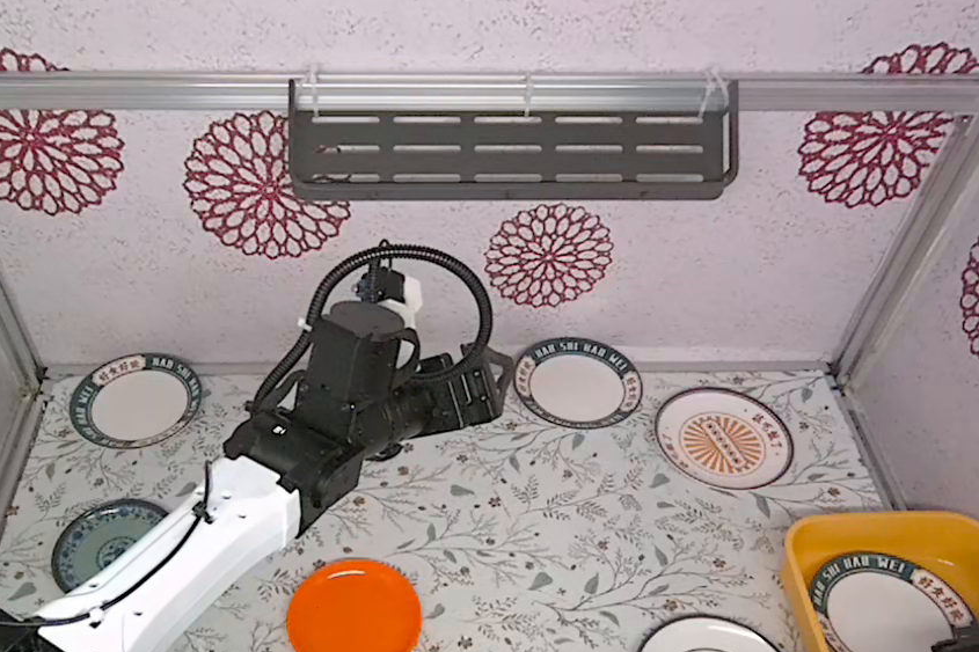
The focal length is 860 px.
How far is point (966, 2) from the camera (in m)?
0.905
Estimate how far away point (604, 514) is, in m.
1.088
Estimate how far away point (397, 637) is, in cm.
96.8
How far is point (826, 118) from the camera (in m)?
1.009
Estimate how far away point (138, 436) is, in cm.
115.6
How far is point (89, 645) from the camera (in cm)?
47.0
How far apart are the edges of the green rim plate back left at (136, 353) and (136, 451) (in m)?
0.164
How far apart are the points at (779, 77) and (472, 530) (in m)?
0.623
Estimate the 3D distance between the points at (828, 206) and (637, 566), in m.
0.524
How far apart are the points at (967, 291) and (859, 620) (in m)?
0.425
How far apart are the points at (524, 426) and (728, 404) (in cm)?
28.4
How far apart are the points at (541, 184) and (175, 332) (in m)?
0.567
